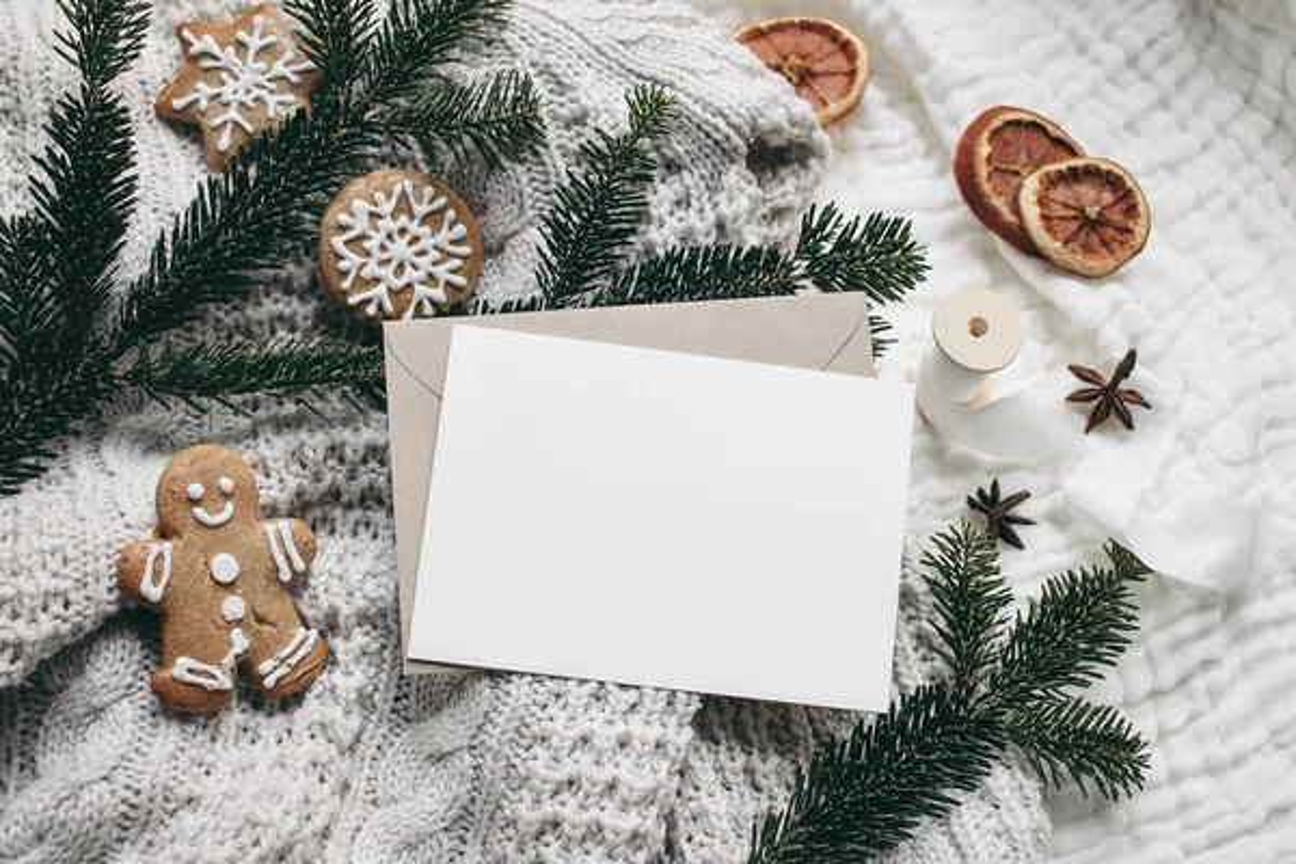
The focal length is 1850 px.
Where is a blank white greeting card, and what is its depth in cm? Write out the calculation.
Location: (664, 521)
Edges: (430, 491), (901, 551)
Size in pixels = √((901 − 430)² + (551 − 491)²) = 475 px
Physical size ≈ 17.2 cm
Depth = focal length × physical size / size in pixels = 1850 × 17.2 / 475 = 67.0 cm
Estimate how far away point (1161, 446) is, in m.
0.758
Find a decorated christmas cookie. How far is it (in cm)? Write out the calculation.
Location: (221, 586)
Edges: (193, 448), (227, 703)
Size in pixels = √((227 − 193)² + (703 − 448)²) = 257 px
Physical size ≈ 9.0 cm
Depth = focal length × physical size / size in pixels = 1850 × 9.0 / 257 = 64.8 cm
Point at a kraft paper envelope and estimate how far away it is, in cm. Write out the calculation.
Location: (621, 325)
Edges: (392, 441), (858, 294)
Size in pixels = √((858 − 392)² + (441 − 294)²) = 489 px
Physical size ≈ 18.0 cm
Depth = focal length × physical size / size in pixels = 1850 × 18.0 / 489 = 68.1 cm
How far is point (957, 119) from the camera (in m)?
0.791
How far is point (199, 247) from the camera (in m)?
0.644
